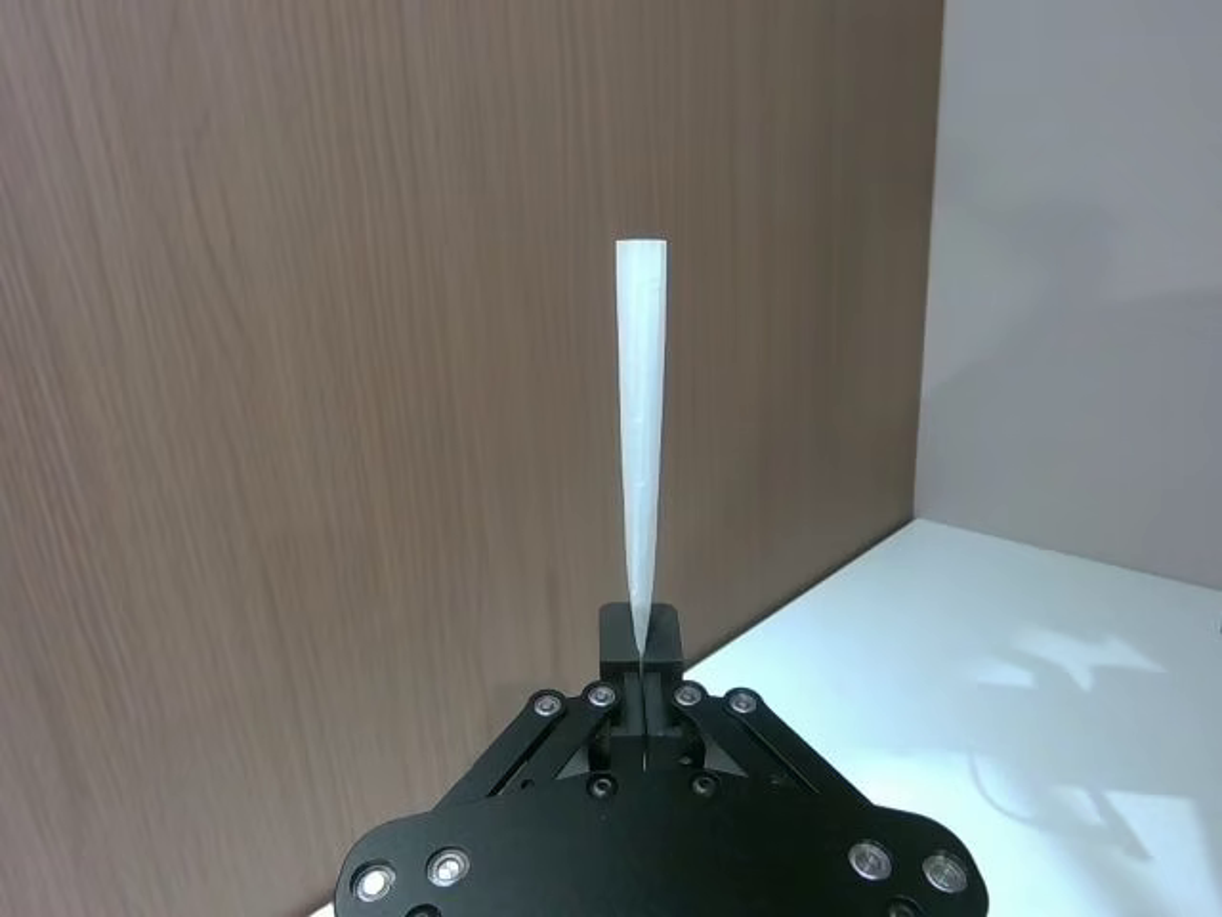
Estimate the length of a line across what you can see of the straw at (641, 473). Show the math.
Actual size ≈ 9.3 cm
Opposite edges: (641, 239), (641, 690)
Size in the image = 690 - 239 = 451 px
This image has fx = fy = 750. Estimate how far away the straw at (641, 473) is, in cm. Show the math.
Distance = focal length · actual size / size in the image = 750 · 9.3 / 451 = 15.5 cm
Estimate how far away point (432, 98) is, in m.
0.357
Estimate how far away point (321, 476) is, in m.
0.355
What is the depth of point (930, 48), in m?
0.681
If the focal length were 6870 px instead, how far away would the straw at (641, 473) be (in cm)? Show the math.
Distance = focal length · actual size / size in the image = 6870 · 9.3 / 451 = 141.7 cm
